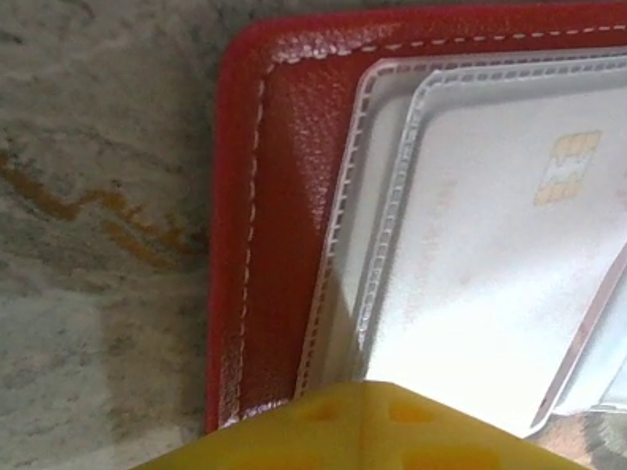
Any marbled table in view? (yes/no) Answer: yes
Do you have the flat red leather card holder in sight? (yes/no) Answer: yes
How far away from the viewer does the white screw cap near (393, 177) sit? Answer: I don't see the white screw cap anywhere in the frame.
Please tell me the depth of the whitish plastic credit card near (502, 217) as seen from the camera. Answer: It's about 0.089 m away.
What is the depth value of point (228, 204)? Answer: It's roughly 0.070 m from the lens.
Range to point (586, 119)? Answer: Maybe 0.085 m.
